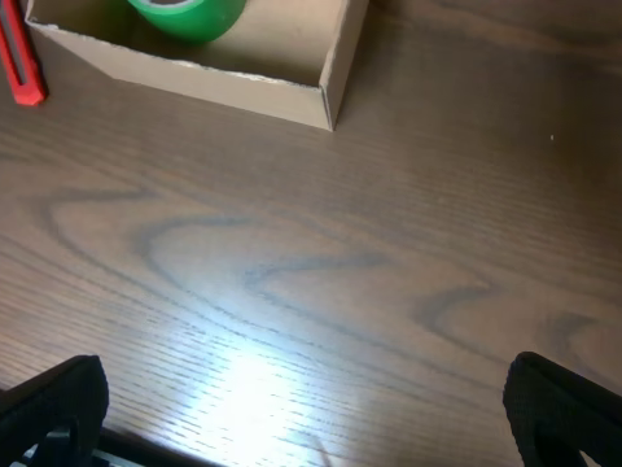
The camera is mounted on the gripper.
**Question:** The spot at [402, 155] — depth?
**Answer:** Approx. 32.4 cm.

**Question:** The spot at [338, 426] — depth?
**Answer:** Approx. 32.7 cm.

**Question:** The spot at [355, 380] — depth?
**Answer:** Approx. 32.6 cm.

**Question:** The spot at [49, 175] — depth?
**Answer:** Approx. 34.9 cm.

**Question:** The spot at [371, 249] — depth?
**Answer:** Approx. 32.5 cm.

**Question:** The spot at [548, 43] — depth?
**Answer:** Approx. 31.4 cm.

